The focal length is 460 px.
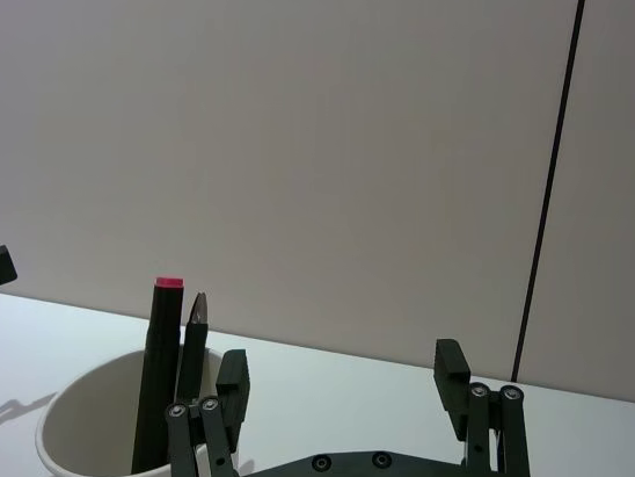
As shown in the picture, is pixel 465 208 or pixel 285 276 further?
pixel 285 276

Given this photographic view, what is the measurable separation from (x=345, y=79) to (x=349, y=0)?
55 mm

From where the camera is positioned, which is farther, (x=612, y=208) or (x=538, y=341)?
(x=538, y=341)

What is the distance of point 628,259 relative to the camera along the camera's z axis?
33.0cm

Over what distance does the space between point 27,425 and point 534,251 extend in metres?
0.42

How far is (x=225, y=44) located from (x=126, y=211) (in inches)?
7.79

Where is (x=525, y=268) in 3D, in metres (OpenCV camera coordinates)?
(0.166, 0.024, 0.358)

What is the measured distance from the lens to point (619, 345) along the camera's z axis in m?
0.36

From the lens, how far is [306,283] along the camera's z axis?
1.396ft

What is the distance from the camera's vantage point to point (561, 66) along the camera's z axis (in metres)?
0.30

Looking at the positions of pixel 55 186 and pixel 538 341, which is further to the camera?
pixel 55 186

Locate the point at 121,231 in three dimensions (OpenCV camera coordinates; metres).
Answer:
(-0.200, -0.007, 0.471)

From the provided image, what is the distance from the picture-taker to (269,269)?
43.3cm

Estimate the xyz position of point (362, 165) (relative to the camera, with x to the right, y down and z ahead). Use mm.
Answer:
(36, -59, 367)

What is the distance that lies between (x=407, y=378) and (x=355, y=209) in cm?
15.9

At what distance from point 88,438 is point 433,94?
0.996ft

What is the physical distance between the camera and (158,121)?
1.344 feet

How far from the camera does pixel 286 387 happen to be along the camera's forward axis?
40.3cm

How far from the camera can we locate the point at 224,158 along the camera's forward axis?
403mm

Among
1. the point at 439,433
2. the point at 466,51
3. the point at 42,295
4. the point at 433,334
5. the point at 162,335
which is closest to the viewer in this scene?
the point at 162,335

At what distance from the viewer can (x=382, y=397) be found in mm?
390

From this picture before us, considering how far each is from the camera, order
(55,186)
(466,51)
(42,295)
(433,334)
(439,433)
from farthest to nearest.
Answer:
1. (42,295)
2. (55,186)
3. (433,334)
4. (439,433)
5. (466,51)

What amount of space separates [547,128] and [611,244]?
0.329ft
